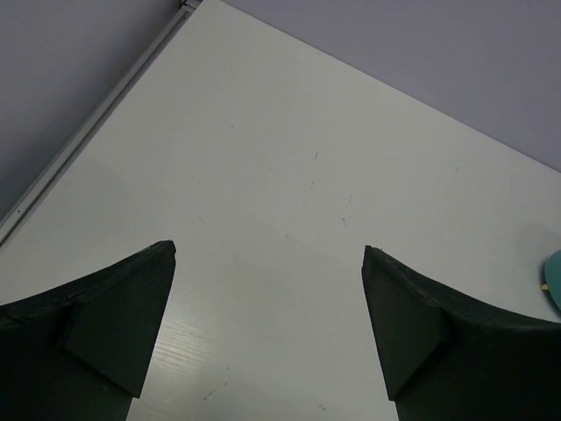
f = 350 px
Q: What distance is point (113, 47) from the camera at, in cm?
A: about 53 cm
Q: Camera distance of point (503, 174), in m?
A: about 0.70 m
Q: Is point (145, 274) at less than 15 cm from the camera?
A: yes
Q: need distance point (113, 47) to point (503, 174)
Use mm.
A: about 757 mm
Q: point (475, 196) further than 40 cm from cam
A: yes
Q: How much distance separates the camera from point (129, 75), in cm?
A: about 53 cm
